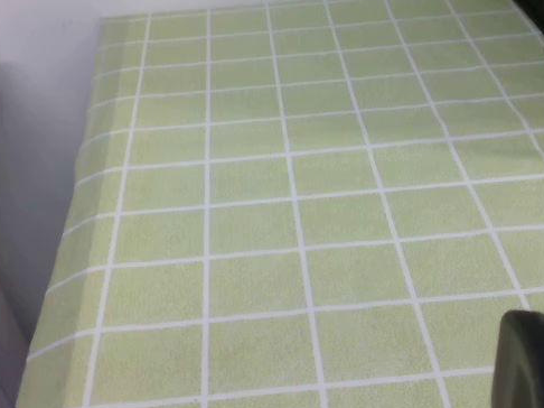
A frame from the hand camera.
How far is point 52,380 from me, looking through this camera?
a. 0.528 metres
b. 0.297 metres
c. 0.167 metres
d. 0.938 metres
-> b
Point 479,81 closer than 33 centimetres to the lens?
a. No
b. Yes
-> a
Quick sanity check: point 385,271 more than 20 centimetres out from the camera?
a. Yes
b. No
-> a
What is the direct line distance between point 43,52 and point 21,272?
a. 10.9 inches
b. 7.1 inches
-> a
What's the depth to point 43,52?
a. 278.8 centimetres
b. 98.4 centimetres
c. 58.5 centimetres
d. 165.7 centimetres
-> c
